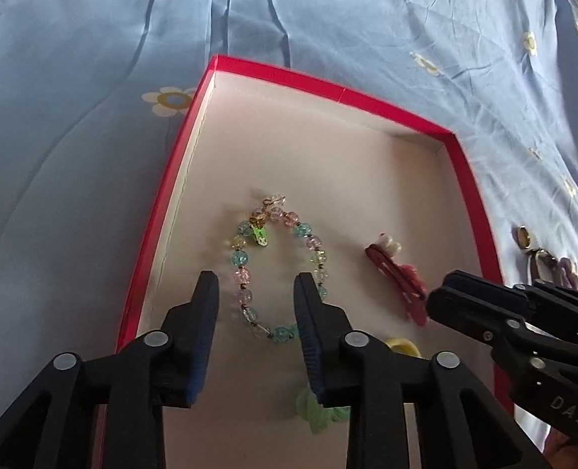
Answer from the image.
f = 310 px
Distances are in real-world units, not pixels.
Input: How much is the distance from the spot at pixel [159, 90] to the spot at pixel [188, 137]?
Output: Approximately 7.5 centimeters.
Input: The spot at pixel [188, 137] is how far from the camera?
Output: Approximately 15.3 centimeters.
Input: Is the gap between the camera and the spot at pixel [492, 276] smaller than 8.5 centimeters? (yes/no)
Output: No.
